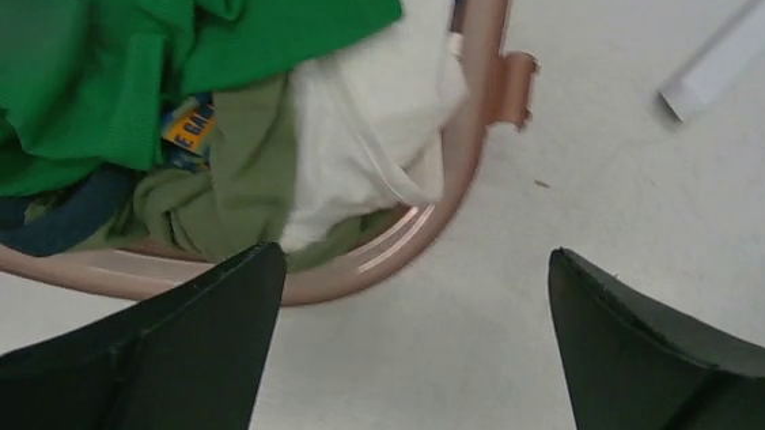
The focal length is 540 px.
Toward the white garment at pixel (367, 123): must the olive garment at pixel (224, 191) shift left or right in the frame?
Right
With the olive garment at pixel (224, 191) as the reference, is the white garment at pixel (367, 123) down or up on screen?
Up
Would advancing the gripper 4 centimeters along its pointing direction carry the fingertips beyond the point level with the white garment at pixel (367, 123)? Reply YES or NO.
NO
